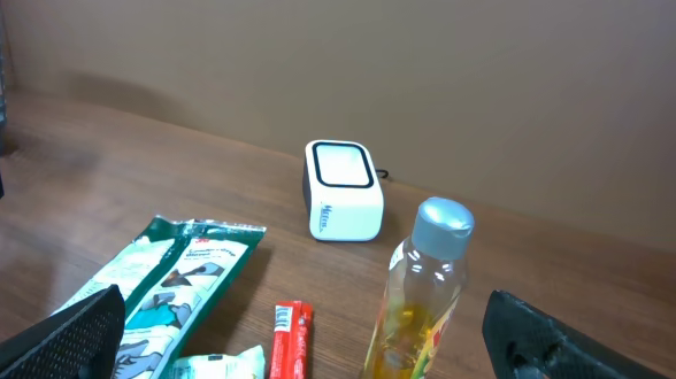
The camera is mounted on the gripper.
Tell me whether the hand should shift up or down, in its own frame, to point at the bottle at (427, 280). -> Down
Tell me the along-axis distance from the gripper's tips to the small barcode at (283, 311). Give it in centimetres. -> 17.5 cm
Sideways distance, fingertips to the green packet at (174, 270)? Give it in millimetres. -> Left: 121 mm
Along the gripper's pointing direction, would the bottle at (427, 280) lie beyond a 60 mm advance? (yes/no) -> Yes
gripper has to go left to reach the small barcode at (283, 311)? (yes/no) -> Yes
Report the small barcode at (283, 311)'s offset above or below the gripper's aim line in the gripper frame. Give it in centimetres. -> Down: 17.8 cm
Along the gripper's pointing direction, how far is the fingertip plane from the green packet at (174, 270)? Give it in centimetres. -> 20.0 cm
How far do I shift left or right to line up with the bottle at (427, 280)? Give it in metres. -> Right: 0.068 m
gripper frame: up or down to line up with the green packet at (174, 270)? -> Down
